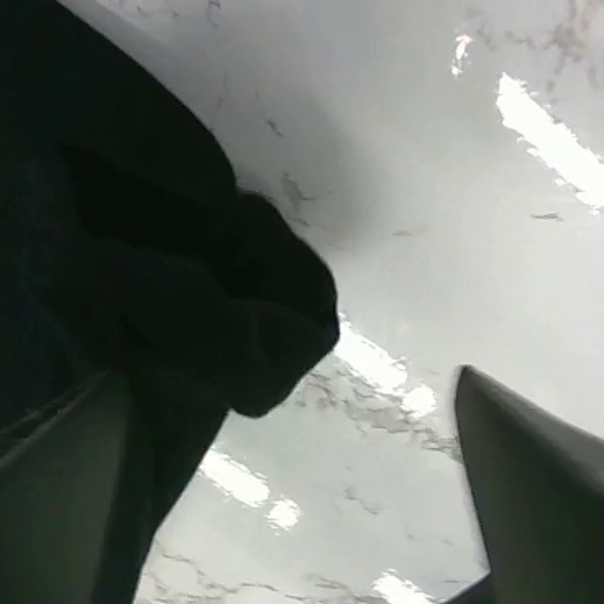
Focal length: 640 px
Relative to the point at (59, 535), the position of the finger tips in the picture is higher.
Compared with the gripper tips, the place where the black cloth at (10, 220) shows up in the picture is higher.
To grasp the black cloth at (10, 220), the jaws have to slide left.
